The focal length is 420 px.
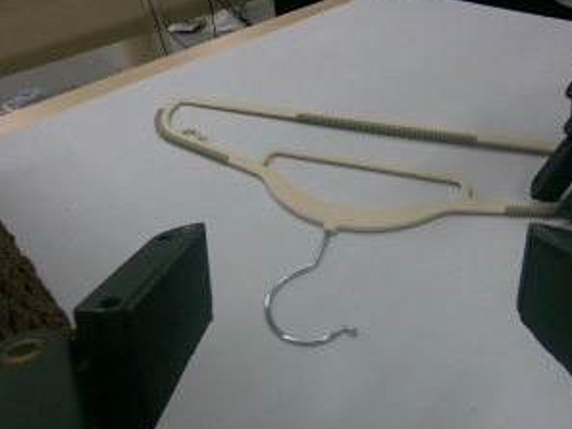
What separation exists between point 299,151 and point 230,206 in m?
0.075

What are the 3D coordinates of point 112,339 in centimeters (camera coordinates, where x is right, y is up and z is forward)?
(-2.7, -2.0, 6.9)

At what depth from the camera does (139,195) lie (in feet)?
1.037

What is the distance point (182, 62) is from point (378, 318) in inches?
17.42

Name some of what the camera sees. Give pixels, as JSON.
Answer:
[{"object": "wire hook", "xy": [268, 301]}]

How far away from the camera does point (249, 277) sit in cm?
24.3

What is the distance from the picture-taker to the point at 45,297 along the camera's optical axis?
0.228 m

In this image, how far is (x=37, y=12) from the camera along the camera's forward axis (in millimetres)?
1329

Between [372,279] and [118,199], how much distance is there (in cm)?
19.5

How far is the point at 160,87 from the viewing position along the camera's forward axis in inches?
17.60

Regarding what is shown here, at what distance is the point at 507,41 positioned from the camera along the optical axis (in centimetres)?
44.4

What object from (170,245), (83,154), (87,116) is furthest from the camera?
(87,116)

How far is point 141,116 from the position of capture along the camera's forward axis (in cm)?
40.6

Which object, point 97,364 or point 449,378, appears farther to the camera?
point 449,378

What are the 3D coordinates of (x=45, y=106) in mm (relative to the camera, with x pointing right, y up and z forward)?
(-256, 116, 478)

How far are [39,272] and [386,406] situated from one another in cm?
21.9

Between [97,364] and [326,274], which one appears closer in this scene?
[97,364]

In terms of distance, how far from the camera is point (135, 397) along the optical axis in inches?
2.82
